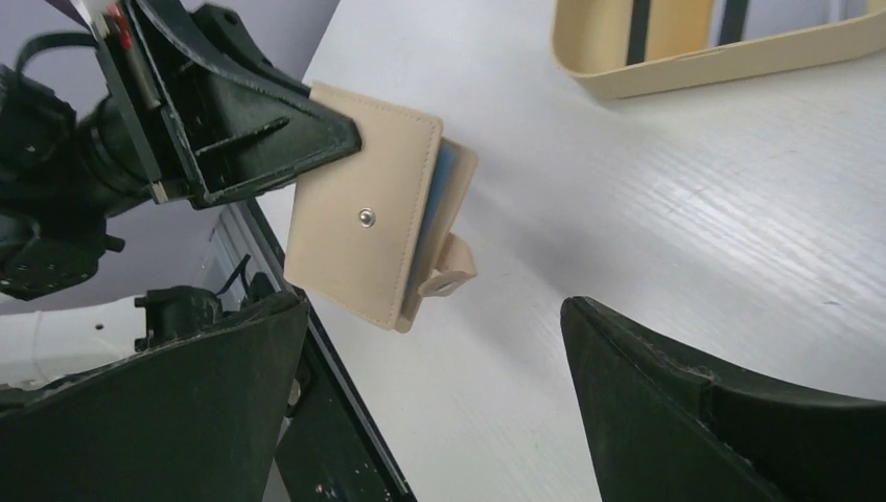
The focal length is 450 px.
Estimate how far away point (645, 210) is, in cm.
28.5
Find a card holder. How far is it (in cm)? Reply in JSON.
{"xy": [376, 256], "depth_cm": 21.3}
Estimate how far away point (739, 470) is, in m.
0.062
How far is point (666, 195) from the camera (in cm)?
27.8
